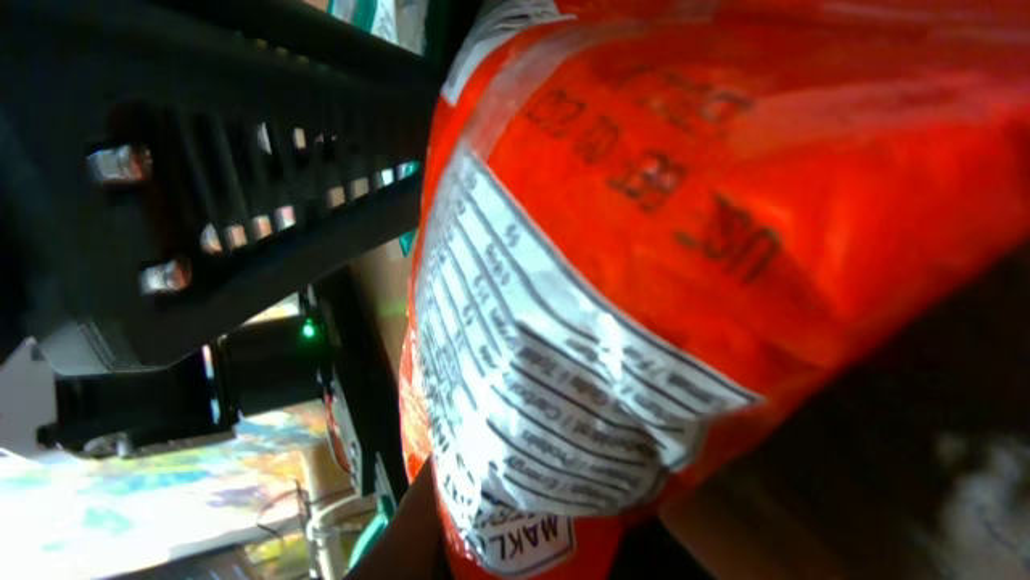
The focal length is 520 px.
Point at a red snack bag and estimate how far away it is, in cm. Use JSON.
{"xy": [728, 182], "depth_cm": 5.1}
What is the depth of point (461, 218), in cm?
6.9
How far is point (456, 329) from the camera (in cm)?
6.9
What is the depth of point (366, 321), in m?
0.363
